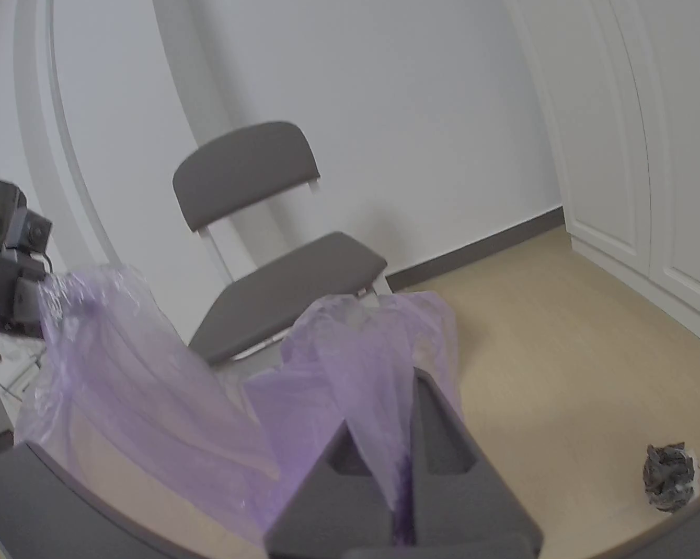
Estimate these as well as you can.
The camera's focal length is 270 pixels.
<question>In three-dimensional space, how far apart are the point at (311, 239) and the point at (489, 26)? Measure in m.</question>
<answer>1.103 meters.</answer>
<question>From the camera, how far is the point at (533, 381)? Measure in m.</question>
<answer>0.541 meters.</answer>
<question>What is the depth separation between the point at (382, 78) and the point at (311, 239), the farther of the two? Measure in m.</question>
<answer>0.309 meters.</answer>
